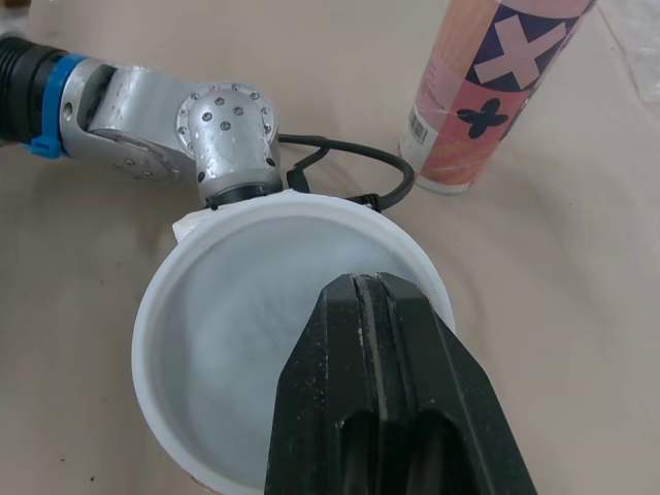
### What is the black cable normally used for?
A cable like that normally carries power or signals between devices.

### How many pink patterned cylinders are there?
Just one

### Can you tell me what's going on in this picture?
A black gripper points over a round white dish-like object, with a silver jointed robot arm and a pink patterned cylinder nearby on a beige surface.

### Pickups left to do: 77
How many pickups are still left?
77 pickups

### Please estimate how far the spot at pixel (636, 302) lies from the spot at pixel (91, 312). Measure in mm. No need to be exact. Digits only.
335

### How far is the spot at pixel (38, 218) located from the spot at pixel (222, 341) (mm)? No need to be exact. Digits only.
215

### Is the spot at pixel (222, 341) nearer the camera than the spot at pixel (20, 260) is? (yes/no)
Yes.

